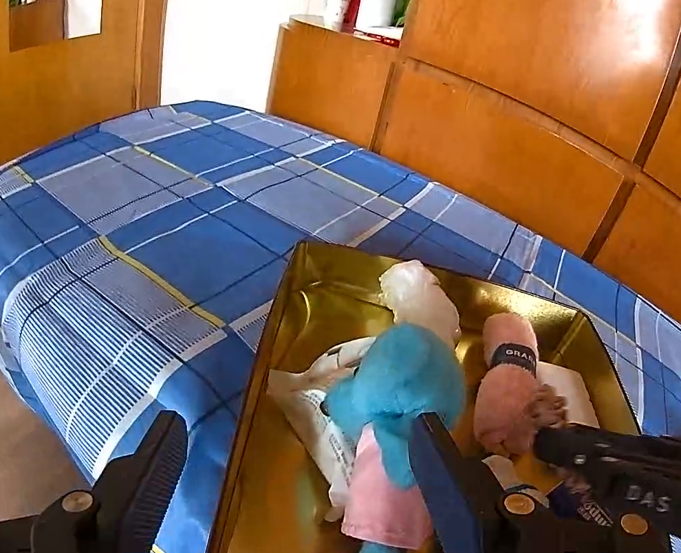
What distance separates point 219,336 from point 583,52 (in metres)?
0.557

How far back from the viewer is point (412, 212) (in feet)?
1.680

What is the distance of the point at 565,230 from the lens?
1.834 ft

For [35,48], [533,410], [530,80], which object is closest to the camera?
[533,410]

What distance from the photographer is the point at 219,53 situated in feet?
4.459

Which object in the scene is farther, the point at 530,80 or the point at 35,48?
the point at 35,48

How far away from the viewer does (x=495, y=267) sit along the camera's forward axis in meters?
0.457

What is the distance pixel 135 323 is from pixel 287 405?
122 millimetres

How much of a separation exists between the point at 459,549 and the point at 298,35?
836mm

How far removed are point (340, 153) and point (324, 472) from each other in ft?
1.634

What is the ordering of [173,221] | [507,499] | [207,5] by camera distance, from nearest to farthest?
[507,499]
[173,221]
[207,5]

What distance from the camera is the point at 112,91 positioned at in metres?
1.412

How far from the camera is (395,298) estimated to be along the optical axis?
309 mm

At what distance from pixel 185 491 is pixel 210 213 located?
11.13 inches

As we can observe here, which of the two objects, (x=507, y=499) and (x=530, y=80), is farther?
(x=530, y=80)

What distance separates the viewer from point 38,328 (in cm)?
25.5

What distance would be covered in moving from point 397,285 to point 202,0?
1.524 m

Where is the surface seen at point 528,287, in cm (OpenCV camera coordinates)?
(21.1, 0.9, 44.1)

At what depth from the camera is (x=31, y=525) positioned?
0.055 m

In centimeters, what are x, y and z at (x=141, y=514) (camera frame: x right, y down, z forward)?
(-4.1, 5.0, 7.1)

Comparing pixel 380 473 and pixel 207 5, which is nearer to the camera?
pixel 380 473

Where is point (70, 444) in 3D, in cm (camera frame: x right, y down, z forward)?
(-18.0, 11.2, 22.5)

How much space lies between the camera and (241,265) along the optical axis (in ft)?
1.170
